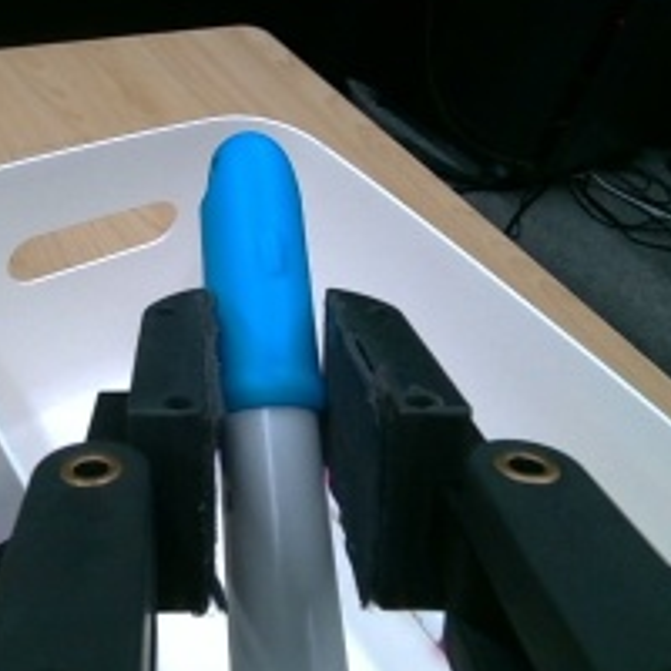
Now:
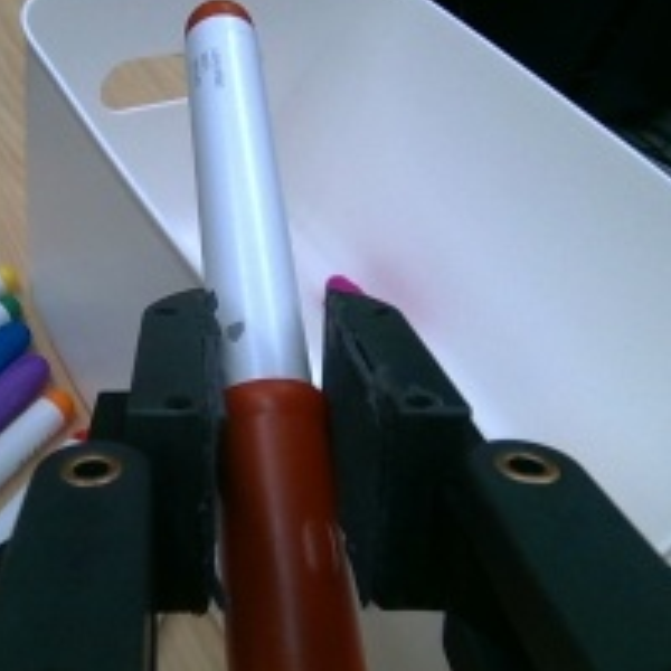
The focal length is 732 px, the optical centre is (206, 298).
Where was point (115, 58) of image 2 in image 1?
[18, 238]
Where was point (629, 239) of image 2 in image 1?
[542, 399]
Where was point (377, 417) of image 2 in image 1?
on the gripper
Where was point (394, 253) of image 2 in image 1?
hidden
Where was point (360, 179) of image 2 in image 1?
hidden
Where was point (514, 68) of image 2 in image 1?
[417, 224]
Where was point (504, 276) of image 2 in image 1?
hidden
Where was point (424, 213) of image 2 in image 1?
hidden
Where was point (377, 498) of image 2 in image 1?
on the gripper
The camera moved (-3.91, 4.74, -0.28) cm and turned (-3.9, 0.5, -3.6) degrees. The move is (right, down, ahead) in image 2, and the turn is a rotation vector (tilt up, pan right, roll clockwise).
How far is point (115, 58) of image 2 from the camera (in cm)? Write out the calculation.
Same point in image 1: (18, 238)
Lens distortion: small
Corrected for the turn = (18, 238) rotated by (3.9, -0.5, 3.6) degrees = (15, 175)
Shift in y = 175 - 58 = 117 px
Pixels from centre = 175 - 298 = -123 px
Depth = (focal length * move down - pixels from centre * move ahead) / shift = (732 * 4.74 - (-123) * (-0.28)) / 117 = (3469.68 - 34.44) / 117 = 3435.24 / 117 = 29.4 cm
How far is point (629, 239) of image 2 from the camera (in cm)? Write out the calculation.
Same point in image 1: (542, 399)
Lens distortion: small
Corrected for the turn = (542, 399) rotated by (3.9, -0.5, 3.6) degrees = (526, 369)
Shift in y = 369 - 239 = 130 px
Pixels from centre = 369 - 298 = 71 px
Depth = (focal length * move down - pixels from centre * move ahead) / shift = (732 * 4.74 - 71 * (-0.28)) / 130 = (3469.68 - (-19.88)) / 130 = 3489.56 / 130 = 26.8 cm
